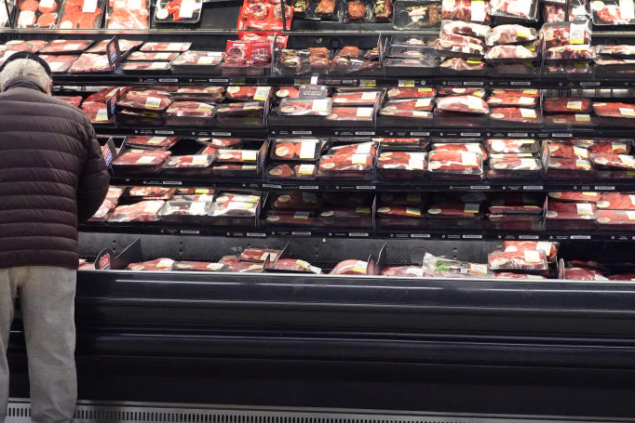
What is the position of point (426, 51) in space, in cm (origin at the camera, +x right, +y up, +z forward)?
(55, 81, 477)

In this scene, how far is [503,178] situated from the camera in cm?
465

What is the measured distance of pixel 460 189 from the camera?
4.63 meters

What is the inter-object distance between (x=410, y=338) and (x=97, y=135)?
206 cm

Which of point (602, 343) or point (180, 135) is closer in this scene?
point (602, 343)

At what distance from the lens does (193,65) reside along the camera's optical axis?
479 cm

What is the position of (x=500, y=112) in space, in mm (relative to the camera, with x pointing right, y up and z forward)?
(923, 503, 4766)

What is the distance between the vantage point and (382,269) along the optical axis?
16.1 feet

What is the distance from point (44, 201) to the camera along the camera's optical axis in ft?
12.1

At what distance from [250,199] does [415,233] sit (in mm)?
864

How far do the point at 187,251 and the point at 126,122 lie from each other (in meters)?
0.79

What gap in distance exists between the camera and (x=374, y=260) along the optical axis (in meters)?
4.86

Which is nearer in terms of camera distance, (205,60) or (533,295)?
(533,295)

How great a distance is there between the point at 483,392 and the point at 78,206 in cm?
187

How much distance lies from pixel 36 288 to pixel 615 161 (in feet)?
9.29

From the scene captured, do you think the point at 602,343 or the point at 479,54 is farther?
the point at 479,54

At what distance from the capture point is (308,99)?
4.87 meters

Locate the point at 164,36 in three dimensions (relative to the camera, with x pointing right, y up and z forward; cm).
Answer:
(-84, 96, 513)

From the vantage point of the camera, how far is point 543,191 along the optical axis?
190 inches

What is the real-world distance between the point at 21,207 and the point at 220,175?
1.32 metres

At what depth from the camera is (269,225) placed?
4.74 m
